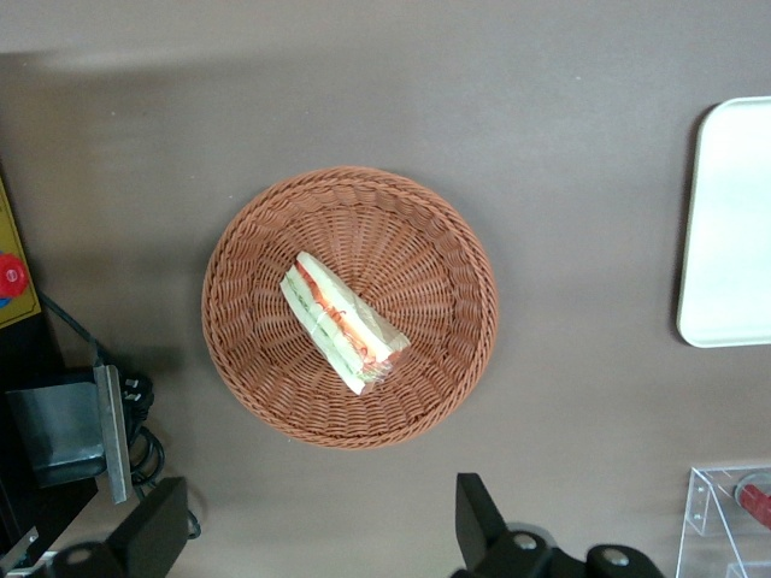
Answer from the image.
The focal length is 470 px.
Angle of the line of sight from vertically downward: 14°
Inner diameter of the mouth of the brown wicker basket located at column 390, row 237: 0.273 m
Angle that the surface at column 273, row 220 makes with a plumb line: 29°
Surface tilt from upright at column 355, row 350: 48°
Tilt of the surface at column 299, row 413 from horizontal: 57°
